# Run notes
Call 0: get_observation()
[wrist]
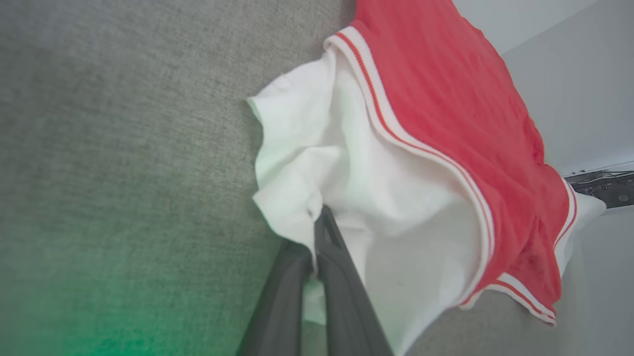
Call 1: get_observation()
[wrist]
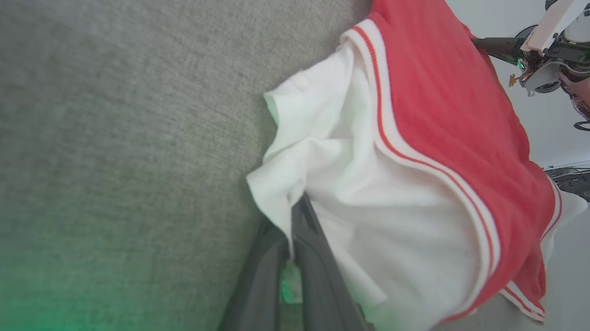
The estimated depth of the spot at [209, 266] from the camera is 7.0 centimeters.
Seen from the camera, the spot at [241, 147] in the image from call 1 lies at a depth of 7.8 centimeters.
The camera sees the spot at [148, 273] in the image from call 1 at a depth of 6.0 centimeters.
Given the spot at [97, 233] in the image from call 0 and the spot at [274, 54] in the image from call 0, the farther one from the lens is the spot at [274, 54] in the image from call 0.
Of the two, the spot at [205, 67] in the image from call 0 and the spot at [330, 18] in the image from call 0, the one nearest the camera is the spot at [205, 67] in the image from call 0.
